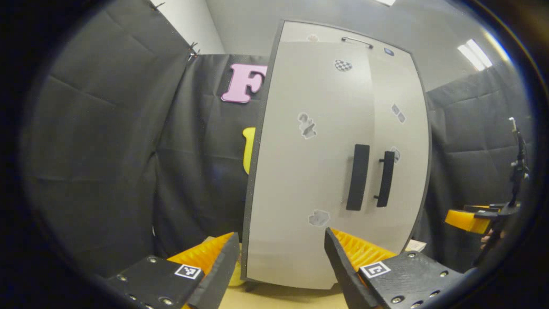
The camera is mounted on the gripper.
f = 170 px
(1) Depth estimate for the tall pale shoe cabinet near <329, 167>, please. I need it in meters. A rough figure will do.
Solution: 0.37 meters
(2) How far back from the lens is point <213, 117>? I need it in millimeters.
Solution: 934 millimeters
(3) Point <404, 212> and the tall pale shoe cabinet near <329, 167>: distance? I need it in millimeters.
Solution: 327 millimeters
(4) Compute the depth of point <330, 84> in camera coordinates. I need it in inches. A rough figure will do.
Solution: 15 inches
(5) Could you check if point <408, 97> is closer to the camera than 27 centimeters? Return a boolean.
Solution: False
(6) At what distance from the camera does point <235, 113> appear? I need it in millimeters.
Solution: 944 millimeters
